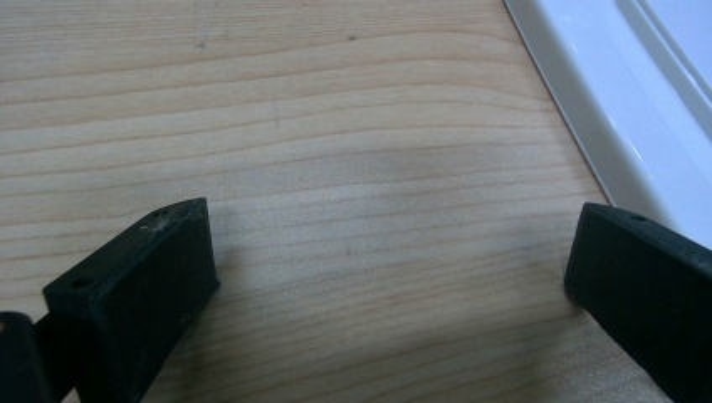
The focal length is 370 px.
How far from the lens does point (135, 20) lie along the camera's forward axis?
0.137 m

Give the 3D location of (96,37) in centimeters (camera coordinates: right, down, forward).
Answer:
(-9.6, -6.1, 13.3)

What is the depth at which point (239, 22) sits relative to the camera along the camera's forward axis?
13.7cm

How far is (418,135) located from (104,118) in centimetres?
10.2

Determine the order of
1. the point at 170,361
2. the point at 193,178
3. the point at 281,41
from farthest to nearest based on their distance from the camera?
1. the point at 281,41
2. the point at 193,178
3. the point at 170,361

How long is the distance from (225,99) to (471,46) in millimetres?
89

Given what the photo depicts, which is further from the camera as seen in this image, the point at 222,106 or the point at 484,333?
the point at 222,106

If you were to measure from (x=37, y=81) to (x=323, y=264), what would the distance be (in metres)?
0.119

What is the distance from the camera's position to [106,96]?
0.122 meters

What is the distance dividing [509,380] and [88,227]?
120mm

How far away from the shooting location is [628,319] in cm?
7.1

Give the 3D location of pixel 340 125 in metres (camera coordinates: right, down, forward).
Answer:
(-0.005, -0.025, 0.118)

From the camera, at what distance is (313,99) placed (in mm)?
122

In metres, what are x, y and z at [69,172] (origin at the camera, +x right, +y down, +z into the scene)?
(-0.087, -0.009, 0.110)

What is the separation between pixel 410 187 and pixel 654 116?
7.4cm

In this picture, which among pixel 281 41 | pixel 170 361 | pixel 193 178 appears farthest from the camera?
pixel 281 41

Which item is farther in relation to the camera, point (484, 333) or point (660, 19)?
point (660, 19)

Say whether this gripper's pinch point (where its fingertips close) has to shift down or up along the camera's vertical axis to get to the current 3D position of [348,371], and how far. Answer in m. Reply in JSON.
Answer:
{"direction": "down", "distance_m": 0.034}

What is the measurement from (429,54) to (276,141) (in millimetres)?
63

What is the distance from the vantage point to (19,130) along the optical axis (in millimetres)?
116

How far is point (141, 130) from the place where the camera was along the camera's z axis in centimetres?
11.7

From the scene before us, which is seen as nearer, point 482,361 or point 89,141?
point 482,361

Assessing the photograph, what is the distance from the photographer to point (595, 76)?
11.2 centimetres

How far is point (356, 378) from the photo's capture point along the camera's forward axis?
8.7 centimetres

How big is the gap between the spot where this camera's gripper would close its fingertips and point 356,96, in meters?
0.045

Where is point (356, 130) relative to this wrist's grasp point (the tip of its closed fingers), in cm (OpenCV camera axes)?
(-0.9, -3.0, 0.3)

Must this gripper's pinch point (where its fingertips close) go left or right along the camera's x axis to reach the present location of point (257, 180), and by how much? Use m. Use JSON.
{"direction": "left", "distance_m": 0.039}
